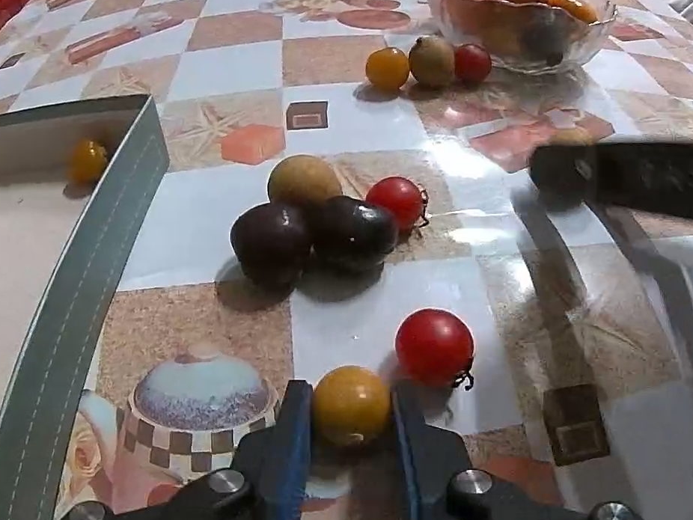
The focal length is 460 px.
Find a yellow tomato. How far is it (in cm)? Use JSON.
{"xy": [352, 405], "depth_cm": 11.1}
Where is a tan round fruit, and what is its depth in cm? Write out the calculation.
Pixel: (304, 181)
Edges: (268, 186), (335, 173)
Span in pixels = sqrt((335 - 268)^2 + (186 - 173)^2) = 68 px
Actual span: about 2.4 cm
Depth = focal length * actual span / span in pixels = 460 * 2.4 / 68 = 16.2 cm
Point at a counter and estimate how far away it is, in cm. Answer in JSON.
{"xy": [496, 123], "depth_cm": 21.4}
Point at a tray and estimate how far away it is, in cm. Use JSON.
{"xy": [64, 363], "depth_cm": 11.7}
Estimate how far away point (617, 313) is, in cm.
14.8
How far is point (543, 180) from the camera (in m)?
0.174
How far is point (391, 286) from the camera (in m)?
0.155
